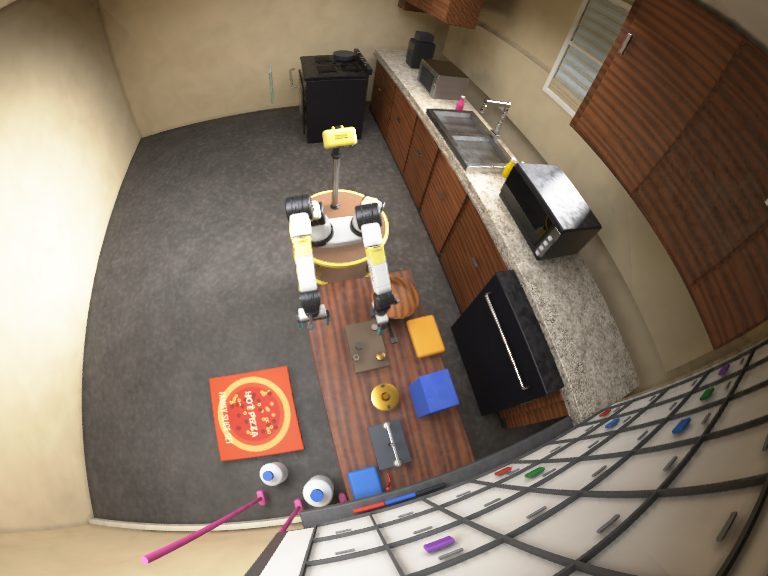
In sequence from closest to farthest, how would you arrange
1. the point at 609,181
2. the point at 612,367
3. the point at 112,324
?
the point at 612,367, the point at 609,181, the point at 112,324

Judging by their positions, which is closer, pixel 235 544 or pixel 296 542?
pixel 296 542

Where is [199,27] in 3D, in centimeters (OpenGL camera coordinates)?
(-221.5, 312.7, -239.9)

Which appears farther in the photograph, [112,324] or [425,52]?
[425,52]

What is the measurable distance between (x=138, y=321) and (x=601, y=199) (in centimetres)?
397.2

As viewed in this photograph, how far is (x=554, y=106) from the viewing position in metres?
2.17

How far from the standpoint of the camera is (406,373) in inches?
61.47

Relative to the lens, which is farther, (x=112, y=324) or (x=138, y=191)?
(x=138, y=191)

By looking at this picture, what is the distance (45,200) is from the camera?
1478mm

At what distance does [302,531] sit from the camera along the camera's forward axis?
0.94 meters

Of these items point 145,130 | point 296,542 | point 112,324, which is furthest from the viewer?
point 145,130

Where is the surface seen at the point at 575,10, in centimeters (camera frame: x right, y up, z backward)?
(163.6, 237.1, -158.4)

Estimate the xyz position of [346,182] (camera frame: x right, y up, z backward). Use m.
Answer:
(-0.400, 1.126, -3.225)

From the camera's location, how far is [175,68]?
2.73 meters

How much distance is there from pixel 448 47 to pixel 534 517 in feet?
15.75

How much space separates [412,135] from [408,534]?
122.49 inches

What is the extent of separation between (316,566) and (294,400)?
1610 millimetres

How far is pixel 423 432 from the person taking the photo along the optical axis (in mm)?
1423

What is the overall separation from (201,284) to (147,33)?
3304 mm

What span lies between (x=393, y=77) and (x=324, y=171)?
1.34m

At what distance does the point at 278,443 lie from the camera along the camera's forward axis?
1.90 m

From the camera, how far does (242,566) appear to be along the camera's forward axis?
87.1cm

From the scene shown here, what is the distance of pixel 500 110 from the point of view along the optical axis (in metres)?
3.03
